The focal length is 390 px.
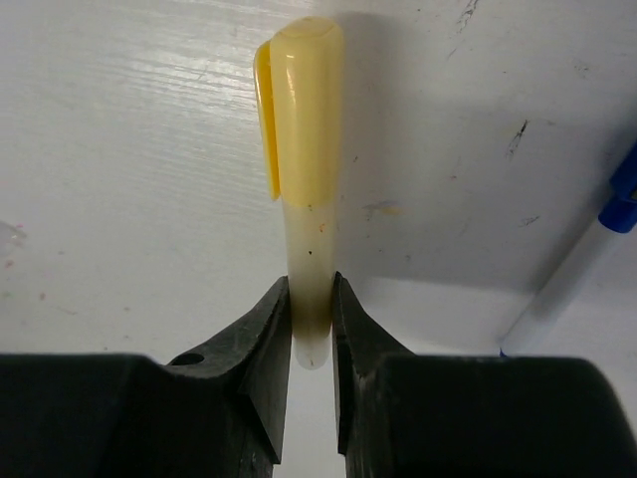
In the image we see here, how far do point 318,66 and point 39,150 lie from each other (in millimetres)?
134

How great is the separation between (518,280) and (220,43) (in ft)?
0.41

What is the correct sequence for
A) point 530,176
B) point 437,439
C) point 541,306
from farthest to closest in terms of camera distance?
point 541,306 > point 530,176 > point 437,439

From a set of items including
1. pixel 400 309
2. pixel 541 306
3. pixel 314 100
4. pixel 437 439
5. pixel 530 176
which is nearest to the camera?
pixel 437 439

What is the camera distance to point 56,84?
13.4 centimetres

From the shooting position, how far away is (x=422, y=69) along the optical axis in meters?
0.10

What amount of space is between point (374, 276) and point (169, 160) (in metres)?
0.09

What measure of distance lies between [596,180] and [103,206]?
18.3cm

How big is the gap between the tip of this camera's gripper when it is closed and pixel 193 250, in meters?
0.06

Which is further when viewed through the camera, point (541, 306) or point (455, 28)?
point (541, 306)

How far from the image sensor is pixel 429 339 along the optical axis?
0.17 metres

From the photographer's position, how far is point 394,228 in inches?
5.45

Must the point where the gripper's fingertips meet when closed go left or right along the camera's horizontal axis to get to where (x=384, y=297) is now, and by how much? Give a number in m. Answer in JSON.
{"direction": "right", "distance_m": 0.029}

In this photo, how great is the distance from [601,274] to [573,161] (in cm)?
4.5

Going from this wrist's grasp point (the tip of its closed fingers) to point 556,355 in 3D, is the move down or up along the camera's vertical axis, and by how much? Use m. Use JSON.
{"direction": "down", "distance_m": 0.030}

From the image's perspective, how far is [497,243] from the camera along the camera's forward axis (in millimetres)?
132

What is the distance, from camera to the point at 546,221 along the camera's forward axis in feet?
0.40

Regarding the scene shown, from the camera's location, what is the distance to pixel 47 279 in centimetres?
21.9

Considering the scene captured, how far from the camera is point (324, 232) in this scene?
11.8 cm

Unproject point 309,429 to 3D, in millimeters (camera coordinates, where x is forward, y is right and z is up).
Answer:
(257, -11, -127)

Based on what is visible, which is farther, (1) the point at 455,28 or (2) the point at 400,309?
(2) the point at 400,309

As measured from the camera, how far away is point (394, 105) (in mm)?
111

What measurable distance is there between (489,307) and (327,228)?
7.6cm

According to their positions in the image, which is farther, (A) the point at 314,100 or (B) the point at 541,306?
(B) the point at 541,306

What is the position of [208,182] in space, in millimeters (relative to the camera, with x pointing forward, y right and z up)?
(146, -44, 20)

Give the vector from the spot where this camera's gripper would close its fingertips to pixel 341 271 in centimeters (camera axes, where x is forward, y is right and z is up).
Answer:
(0.8, 1.2, 0.5)

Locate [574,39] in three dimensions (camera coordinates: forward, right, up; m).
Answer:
(0.091, 0.059, 0.047)
